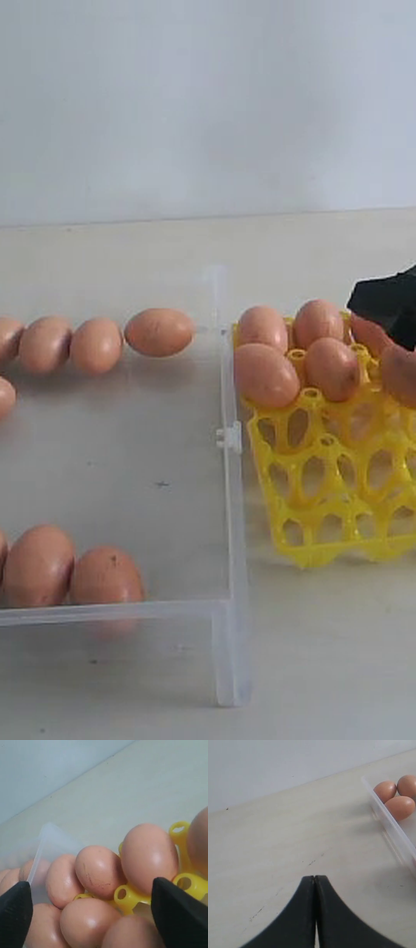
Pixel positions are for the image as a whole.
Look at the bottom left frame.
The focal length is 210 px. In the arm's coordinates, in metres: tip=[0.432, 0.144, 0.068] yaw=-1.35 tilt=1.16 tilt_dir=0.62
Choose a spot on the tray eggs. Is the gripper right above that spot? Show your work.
Tray eggs: pixel (100, 869)
Spot straight below the gripper: (166, 931)
Gap right in the picture ≈ -0.022 m
Gap up in the picture ≈ 0.040 m
Picture right, in the arm's axes = (cos(yaw), sin(yaw)) = (cos(-1.35), sin(-1.35)) = (0.219, -0.976)
Picture up, in the arm's axes = (-sin(yaw), cos(yaw)) = (0.976, 0.219)
Move = gap right * picture right + gap up * picture up = -0.022 * (0.219, -0.976) + 0.040 * (0.976, 0.219) = (0.034, 0.030) m
Target = tip + move = (0.432, 0.144) + (0.034, 0.030) = (0.466, 0.174) m
Distance to move = sqrt(0.034^2 + 0.030^2) = 0.045 m
Lined up (within 0.02 m)? 0.045 >= 0.02, so no
